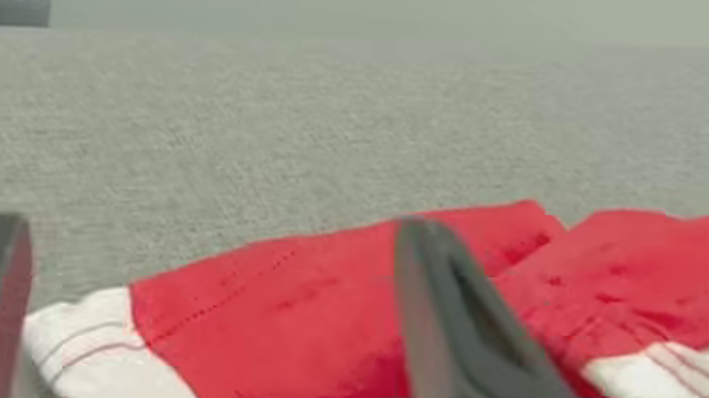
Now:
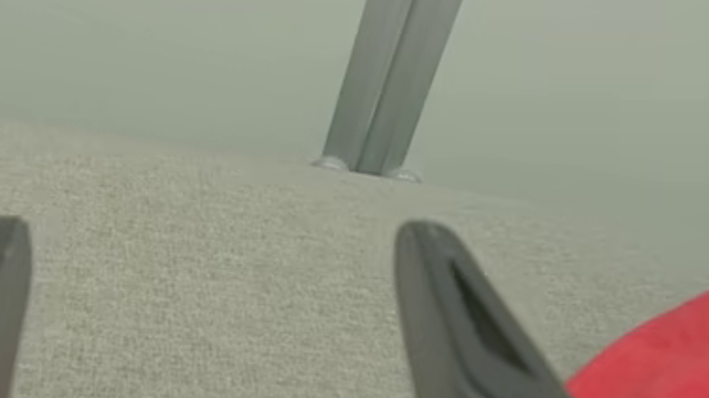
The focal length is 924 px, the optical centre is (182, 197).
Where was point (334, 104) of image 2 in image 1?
out of view
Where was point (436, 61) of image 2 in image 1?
out of view
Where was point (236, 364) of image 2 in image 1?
out of view
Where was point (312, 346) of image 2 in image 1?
out of view
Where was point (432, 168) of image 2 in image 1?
out of view
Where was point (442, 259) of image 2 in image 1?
on the gripper
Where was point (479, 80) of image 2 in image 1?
out of view
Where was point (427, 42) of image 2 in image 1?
out of view
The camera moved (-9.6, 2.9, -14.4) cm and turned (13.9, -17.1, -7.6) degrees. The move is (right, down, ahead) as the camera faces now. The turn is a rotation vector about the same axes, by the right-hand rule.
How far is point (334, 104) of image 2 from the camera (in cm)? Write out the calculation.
Match in image 1: out of view, so can't triangulate
Depth by eye: about 78.6 cm
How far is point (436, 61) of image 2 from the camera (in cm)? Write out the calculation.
Match in image 1: out of view, so can't triangulate
Depth by eye: about 77.2 cm
